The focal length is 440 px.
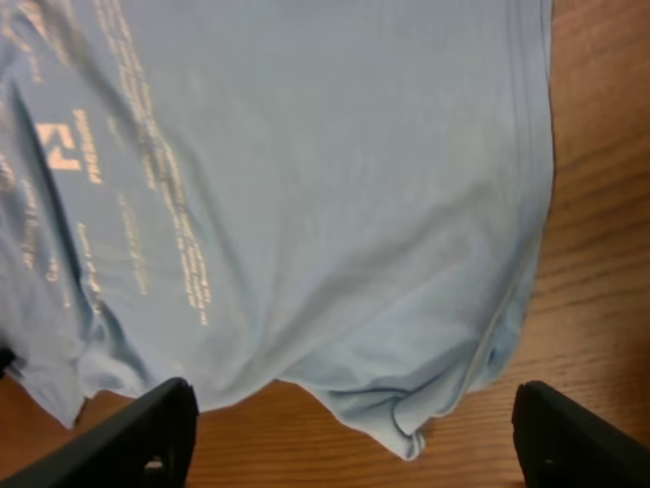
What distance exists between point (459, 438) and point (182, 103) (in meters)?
0.281

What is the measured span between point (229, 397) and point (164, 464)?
28.6cm

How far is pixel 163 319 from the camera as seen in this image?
373mm

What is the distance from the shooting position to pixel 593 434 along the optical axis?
0.213 ft

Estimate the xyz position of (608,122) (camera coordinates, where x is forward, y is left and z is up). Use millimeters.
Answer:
(186, -126, 54)

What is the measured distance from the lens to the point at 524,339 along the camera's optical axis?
0.768 feet

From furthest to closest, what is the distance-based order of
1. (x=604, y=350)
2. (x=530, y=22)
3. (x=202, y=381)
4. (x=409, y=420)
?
(x=202, y=381), (x=409, y=420), (x=604, y=350), (x=530, y=22)

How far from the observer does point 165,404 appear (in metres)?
0.083

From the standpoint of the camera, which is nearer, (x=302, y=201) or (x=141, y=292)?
(x=302, y=201)

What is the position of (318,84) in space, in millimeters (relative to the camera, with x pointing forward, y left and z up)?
(244, 3, 89)

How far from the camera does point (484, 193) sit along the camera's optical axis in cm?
22.0

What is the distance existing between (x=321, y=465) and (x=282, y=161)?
233mm

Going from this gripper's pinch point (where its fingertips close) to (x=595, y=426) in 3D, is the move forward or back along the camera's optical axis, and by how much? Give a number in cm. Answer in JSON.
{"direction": "back", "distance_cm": 2.7}

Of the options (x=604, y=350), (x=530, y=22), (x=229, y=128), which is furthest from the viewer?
(x=229, y=128)

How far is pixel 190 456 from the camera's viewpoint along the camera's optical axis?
0.095 metres

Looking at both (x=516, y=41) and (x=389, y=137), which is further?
(x=389, y=137)

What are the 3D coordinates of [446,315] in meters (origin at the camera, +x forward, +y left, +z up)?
(0.251, -0.071, -0.041)

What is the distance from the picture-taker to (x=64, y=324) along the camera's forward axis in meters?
0.440

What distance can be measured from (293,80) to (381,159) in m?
0.068

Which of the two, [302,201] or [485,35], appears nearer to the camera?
[485,35]

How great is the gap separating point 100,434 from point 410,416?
0.222 meters

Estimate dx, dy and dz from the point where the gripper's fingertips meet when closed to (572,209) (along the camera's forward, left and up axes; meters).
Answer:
(0.109, -0.113, 0.051)

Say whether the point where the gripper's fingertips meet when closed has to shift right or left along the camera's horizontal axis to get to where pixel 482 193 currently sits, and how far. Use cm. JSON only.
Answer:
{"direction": "right", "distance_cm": 7.5}

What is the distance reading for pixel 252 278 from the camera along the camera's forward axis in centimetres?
31.2

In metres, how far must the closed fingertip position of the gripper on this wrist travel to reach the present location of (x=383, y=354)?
0.190

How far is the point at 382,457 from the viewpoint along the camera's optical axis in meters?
0.308

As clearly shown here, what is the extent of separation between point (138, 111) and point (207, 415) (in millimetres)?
253
